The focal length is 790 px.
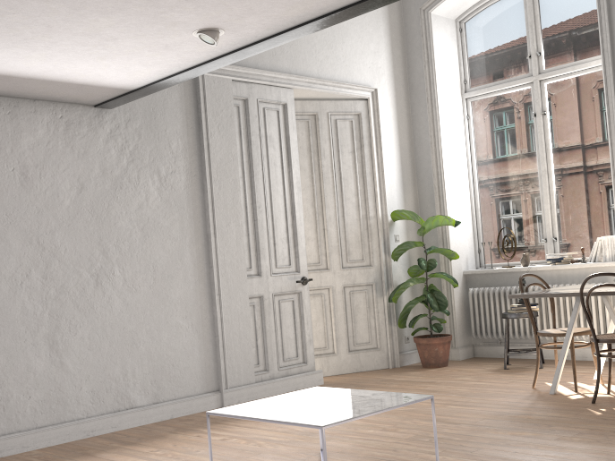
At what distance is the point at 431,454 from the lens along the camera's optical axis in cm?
450

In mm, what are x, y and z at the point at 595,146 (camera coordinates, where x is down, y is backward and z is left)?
(-823, -7950, -2826)

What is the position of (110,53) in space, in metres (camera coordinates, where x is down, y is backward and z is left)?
(-1.04, -4.67, 1.16)

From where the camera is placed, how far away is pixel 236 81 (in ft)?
23.3

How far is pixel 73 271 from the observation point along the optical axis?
5747 millimetres

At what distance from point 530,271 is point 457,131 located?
1.76 metres

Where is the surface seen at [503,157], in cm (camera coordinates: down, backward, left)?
(-78, -865, -210)

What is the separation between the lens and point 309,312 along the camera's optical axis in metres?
7.48

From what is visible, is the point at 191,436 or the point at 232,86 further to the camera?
the point at 232,86

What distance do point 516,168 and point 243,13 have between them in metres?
5.08

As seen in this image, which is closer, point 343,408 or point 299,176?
point 343,408

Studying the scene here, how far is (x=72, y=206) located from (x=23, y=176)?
1.37ft

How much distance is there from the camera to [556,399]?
588 centimetres

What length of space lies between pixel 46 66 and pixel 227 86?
92.5 inches

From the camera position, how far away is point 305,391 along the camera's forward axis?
458cm

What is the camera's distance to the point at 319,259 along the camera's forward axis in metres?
8.04

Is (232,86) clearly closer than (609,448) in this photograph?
No

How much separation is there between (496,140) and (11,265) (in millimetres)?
5394

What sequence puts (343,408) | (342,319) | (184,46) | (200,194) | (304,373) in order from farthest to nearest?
(342,319), (304,373), (200,194), (184,46), (343,408)

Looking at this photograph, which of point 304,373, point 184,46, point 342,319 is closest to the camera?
point 184,46

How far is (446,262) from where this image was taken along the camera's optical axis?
28.1ft

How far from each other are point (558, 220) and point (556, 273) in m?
0.58

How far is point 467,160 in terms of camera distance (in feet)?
29.2
